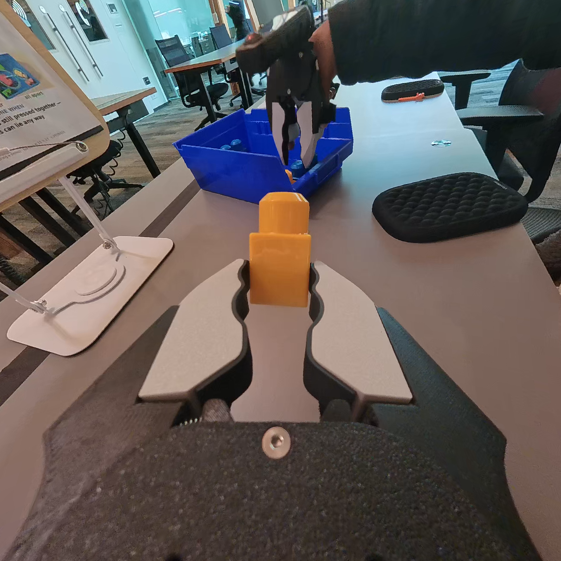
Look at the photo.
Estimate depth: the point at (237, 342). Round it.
8 cm
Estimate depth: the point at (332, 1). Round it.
380 cm
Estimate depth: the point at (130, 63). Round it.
460 cm
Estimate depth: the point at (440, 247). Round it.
31 cm
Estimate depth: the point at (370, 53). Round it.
32 cm
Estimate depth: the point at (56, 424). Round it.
23 cm
